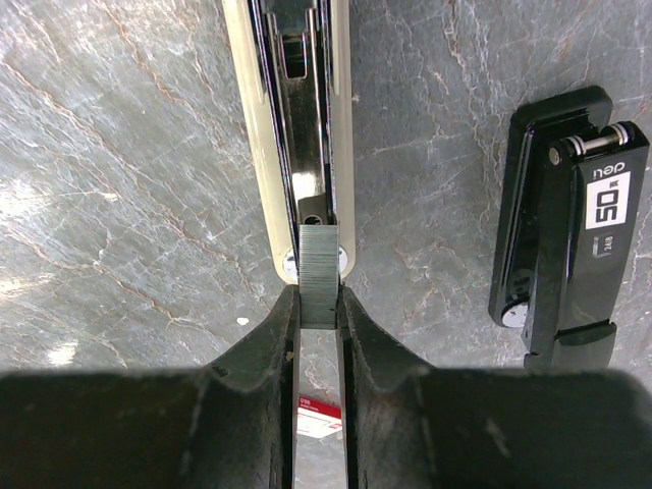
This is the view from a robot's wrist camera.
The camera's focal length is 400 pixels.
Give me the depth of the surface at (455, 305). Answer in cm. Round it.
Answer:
23 cm
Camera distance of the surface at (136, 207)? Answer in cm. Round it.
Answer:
15 cm
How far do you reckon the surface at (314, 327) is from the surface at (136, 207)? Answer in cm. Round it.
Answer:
8 cm
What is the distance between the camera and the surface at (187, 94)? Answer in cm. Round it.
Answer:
12 cm
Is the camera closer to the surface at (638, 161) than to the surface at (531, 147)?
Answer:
yes
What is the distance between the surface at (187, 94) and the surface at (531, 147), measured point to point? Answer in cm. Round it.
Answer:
12 cm
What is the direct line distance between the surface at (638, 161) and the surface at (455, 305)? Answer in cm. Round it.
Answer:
13 cm
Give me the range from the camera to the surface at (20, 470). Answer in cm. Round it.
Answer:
3 cm
